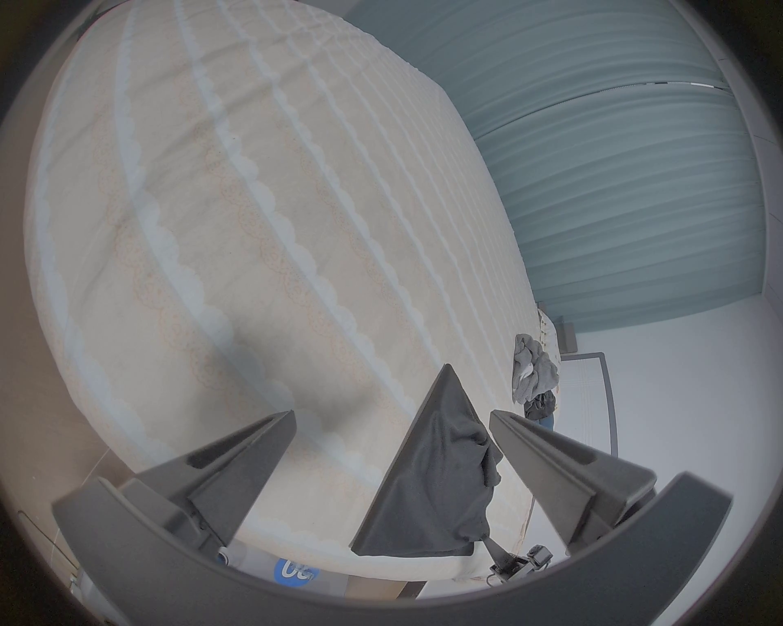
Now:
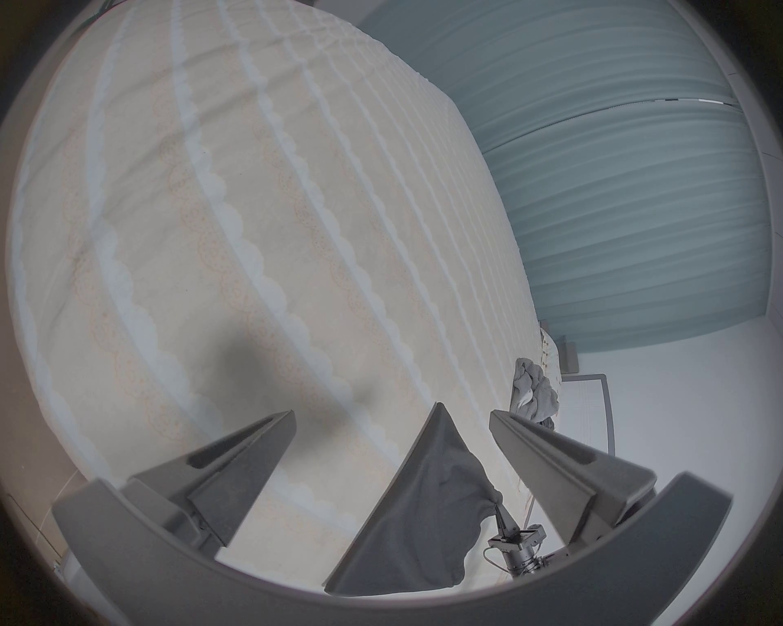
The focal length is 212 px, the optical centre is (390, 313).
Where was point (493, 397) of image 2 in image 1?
[496, 367]
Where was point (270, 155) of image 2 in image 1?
[291, 142]
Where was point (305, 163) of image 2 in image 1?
[321, 150]
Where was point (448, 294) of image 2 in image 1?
[450, 267]
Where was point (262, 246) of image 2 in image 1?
[293, 219]
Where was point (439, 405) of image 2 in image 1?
[447, 366]
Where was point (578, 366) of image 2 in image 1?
[577, 345]
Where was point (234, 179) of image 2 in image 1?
[263, 162]
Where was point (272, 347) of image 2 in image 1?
[306, 304]
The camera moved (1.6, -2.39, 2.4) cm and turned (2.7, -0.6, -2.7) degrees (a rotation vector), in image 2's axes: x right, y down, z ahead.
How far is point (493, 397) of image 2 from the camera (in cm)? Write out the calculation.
In image 1: (496, 367)
Lens distortion: too large to triangulate
Depth ~ 39.3 cm
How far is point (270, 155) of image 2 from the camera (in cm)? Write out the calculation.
In image 1: (291, 142)
Lens distortion: too large to triangulate
Depth ~ 13.2 cm
